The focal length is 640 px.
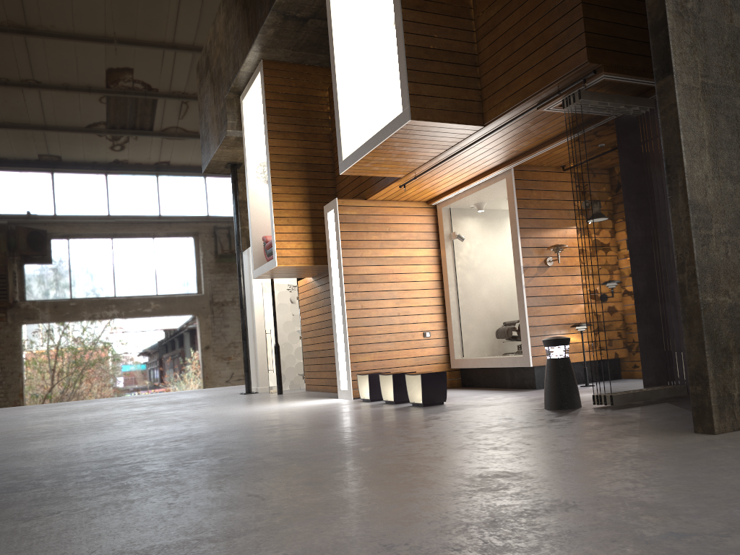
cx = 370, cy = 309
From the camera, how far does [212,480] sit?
3.83m

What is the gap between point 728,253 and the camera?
4.20 m

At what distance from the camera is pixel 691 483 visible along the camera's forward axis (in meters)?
2.81

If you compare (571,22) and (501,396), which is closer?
(571,22)

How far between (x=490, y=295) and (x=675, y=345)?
4.50m

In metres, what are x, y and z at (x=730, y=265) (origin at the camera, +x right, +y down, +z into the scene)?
(2.36, -0.29, 4.20)

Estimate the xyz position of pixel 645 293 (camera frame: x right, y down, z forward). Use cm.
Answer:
(264, -16, 614)

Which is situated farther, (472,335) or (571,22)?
(472,335)

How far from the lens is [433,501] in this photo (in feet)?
9.41

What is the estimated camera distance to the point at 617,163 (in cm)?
615

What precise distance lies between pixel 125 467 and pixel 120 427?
3708 mm

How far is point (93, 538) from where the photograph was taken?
2.69 meters

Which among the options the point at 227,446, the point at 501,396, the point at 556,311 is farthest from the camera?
the point at 556,311

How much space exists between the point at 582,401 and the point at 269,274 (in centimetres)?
647

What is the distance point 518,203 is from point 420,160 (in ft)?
5.00

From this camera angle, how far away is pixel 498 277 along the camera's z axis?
10696 mm

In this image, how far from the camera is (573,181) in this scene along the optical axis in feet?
20.3

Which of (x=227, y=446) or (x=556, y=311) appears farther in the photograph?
(x=556, y=311)

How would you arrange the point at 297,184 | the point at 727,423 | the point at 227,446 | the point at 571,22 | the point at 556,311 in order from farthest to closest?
the point at 297,184
the point at 556,311
the point at 571,22
the point at 227,446
the point at 727,423

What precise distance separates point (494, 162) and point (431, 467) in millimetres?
5755

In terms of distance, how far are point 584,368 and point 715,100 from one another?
4.81 meters

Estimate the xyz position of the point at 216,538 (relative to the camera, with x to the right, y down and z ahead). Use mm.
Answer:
(-611, 909, 2547)

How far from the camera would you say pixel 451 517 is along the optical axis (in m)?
2.57
